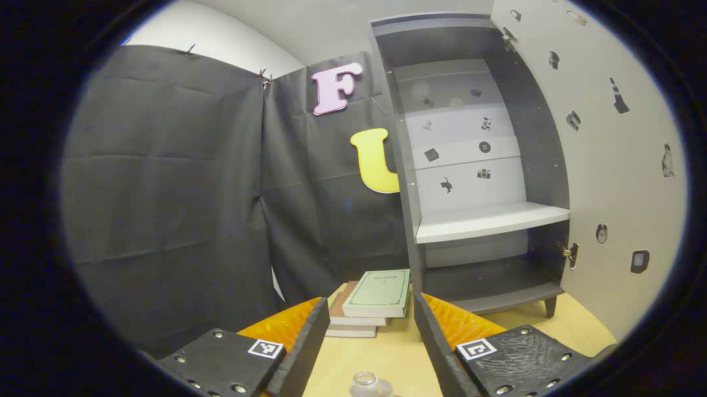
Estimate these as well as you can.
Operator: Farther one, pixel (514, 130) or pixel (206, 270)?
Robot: Pixel (206, 270) is deeper.
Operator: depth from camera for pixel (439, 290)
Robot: Approximately 491 millimeters.
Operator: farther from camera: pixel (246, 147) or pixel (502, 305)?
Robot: My answer is pixel (246, 147).
